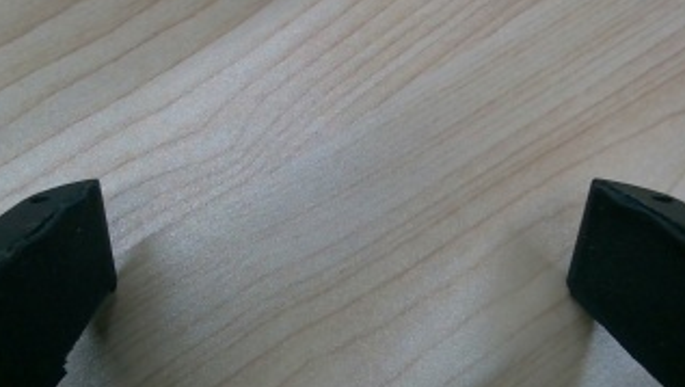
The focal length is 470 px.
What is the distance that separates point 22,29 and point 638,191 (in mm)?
143

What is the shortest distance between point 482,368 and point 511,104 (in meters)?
0.064

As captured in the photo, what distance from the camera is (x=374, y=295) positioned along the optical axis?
98 mm

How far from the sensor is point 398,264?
0.101 meters

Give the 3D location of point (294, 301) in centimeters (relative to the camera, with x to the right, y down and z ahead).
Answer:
(-1.0, 2.2, 9.6)

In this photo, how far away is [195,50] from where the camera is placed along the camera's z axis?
4.68 inches

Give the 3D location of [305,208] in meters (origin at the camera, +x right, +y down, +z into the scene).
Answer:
(-0.008, 0.003, 0.105)

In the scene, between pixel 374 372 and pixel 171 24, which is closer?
pixel 374 372

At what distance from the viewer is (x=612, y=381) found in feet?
0.313

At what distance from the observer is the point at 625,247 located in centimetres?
7.7

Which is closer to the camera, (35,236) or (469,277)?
(35,236)

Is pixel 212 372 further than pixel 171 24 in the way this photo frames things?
No

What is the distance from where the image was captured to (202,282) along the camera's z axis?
0.096 m

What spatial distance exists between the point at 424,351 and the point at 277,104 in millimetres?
65

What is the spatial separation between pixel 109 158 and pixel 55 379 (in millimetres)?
57

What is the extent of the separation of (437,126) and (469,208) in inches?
0.86

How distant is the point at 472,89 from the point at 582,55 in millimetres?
33

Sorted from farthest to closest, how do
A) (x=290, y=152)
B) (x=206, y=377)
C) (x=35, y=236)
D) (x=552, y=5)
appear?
(x=552, y=5) > (x=290, y=152) > (x=206, y=377) > (x=35, y=236)

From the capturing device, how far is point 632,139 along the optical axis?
0.119m

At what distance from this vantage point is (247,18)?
0.407 feet

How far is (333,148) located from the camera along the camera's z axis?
0.111 m

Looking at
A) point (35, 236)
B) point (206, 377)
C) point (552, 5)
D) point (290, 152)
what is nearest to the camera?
point (35, 236)

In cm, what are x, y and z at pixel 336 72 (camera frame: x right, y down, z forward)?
(-0.2, -3.0, 12.0)
